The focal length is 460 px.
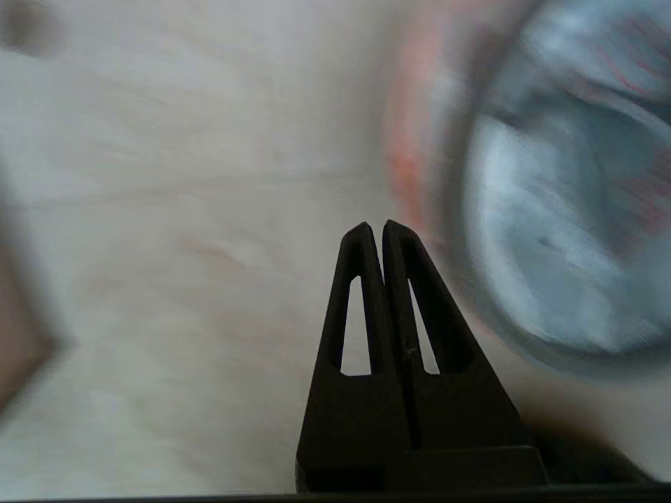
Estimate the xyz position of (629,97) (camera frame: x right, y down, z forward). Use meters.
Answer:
(0.209, -0.110, 0.320)

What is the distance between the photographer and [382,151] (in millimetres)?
520

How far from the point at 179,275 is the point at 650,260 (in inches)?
18.83

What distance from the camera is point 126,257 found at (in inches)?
21.57

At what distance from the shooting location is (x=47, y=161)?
0.505 m

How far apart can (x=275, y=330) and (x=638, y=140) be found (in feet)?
1.446

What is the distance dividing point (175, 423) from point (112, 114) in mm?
422

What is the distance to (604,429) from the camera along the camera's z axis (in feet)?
2.389

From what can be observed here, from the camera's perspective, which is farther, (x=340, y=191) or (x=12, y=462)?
(x=12, y=462)

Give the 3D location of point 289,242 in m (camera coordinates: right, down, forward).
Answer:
(-0.055, -0.011, 0.549)

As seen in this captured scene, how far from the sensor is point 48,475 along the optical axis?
2.173 feet

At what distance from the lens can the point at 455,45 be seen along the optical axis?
0.222 m

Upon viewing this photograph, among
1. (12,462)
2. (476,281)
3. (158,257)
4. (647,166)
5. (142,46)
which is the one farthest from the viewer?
(12,462)

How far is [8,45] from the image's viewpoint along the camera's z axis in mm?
463

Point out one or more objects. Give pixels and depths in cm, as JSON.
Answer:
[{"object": "blurred bin", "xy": [592, 209], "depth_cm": 32.2}]

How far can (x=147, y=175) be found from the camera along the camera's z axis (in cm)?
51.5

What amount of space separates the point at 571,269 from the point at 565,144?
111mm

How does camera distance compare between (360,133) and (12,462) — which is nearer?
(360,133)
